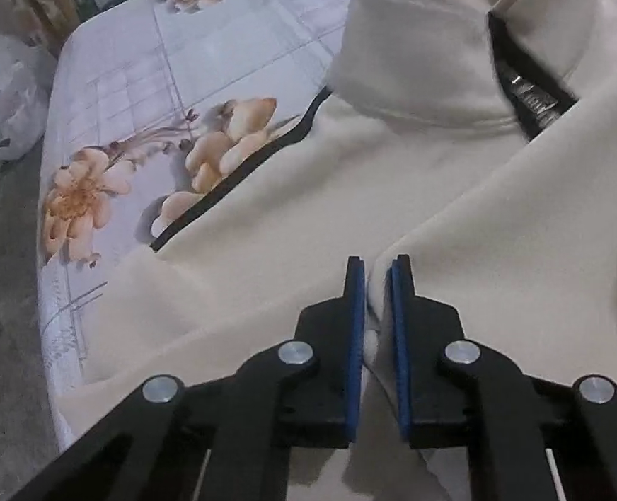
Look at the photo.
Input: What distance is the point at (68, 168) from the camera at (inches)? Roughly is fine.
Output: 10 in
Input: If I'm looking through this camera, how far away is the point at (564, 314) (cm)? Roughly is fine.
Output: 14 cm
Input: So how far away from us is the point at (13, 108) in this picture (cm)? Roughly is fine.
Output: 106 cm
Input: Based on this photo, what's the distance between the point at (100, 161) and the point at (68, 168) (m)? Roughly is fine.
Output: 0.03 m
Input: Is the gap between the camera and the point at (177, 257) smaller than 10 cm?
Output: no
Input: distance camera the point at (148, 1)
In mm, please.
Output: 369 mm
